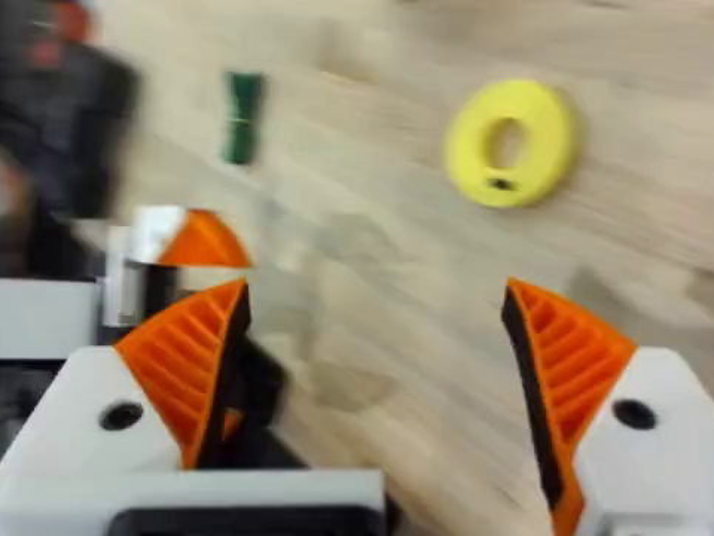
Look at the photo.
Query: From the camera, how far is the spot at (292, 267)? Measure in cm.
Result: 55.1cm
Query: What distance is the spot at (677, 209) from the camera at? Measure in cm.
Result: 32.1cm
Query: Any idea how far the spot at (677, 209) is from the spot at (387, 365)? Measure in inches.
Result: 10.0in
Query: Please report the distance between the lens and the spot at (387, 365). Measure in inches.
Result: 18.7in
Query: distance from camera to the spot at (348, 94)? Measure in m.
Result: 0.492m
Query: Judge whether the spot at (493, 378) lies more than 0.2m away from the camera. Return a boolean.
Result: true
